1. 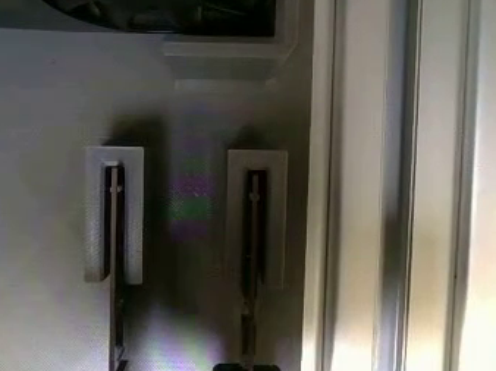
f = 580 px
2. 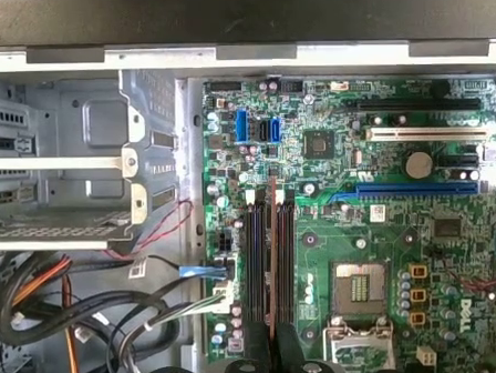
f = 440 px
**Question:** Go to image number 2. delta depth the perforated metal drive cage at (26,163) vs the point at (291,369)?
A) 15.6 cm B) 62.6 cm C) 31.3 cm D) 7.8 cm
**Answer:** D

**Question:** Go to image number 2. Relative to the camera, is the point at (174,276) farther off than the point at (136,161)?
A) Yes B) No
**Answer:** A

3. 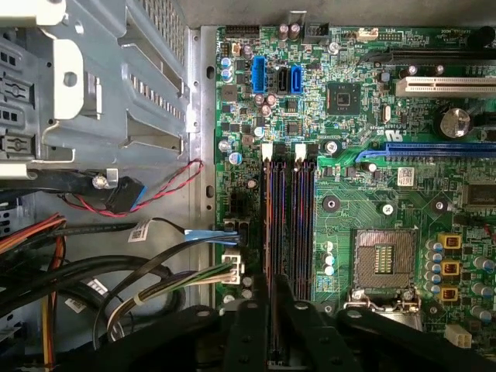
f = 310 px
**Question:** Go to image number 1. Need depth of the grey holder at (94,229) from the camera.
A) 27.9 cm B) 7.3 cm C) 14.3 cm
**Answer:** C

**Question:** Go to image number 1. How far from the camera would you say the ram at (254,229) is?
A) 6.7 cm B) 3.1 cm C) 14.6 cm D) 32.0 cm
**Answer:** C

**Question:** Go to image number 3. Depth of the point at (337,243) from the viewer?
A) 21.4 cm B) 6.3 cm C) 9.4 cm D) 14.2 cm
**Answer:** A

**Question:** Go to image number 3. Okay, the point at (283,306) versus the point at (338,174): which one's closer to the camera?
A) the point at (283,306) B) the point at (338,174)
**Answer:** A

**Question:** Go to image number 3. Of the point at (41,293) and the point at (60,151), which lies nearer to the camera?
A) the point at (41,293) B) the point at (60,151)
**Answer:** B

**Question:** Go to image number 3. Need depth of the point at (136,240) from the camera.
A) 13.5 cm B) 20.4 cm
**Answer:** B

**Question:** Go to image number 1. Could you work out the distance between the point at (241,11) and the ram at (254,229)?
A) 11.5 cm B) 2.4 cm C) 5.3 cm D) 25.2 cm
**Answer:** C

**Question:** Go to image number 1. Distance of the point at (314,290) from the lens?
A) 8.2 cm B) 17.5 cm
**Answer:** B

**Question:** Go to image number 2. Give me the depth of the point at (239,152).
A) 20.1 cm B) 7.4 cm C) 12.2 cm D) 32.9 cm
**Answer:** D

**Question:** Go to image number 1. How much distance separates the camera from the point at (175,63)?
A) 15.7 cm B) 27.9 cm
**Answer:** A

